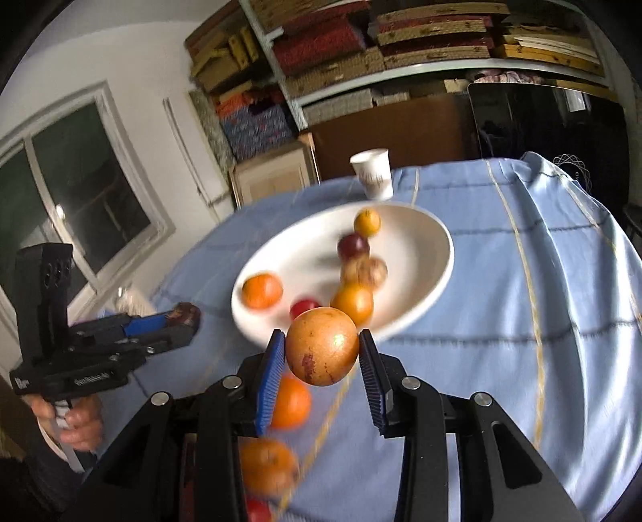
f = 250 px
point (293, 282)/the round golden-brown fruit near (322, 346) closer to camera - the round golden-brown fruit near (322, 346)
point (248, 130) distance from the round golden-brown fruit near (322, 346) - 1709 millimeters
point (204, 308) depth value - 355 millimeters
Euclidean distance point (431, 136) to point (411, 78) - 349 millimeters
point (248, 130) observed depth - 1405 millimeters
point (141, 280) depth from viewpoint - 1097 millimeters
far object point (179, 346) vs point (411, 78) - point (411, 78)
